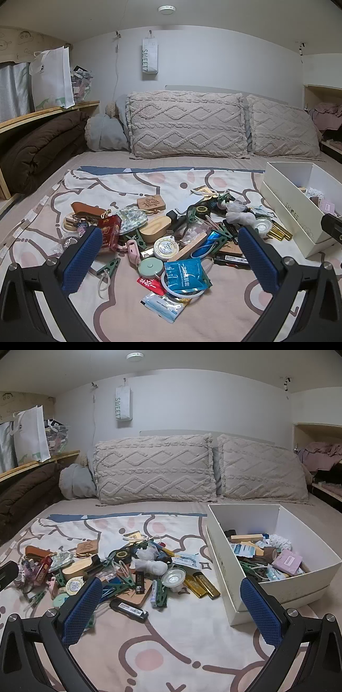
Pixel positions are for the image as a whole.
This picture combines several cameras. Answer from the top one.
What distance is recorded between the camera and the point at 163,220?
14.65 inches

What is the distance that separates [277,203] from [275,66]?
1.38 m

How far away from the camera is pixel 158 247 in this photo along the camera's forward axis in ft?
0.96

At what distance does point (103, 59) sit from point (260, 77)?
132.6 centimetres

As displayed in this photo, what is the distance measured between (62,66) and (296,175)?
1.21m

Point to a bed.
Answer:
[39,260]

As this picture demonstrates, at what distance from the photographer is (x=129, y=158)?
838 mm

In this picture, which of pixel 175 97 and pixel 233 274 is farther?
pixel 175 97

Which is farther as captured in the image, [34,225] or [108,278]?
[34,225]

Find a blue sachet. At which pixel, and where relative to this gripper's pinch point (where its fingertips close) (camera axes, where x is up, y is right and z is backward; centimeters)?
(184, 273), offset (-12.8, 2.6, -10.2)

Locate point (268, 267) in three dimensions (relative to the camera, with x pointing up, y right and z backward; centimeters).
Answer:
(-4.9, 5.1, -6.2)

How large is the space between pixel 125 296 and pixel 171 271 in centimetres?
9.3

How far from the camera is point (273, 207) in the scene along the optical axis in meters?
0.41

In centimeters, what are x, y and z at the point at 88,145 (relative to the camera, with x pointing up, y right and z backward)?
(15.9, -49.2, -86.8)

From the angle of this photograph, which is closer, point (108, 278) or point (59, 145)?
point (108, 278)

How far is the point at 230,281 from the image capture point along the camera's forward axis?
231 mm

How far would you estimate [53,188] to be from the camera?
0.43 meters

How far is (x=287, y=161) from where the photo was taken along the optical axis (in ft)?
2.64

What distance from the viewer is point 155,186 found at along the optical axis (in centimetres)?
53.1
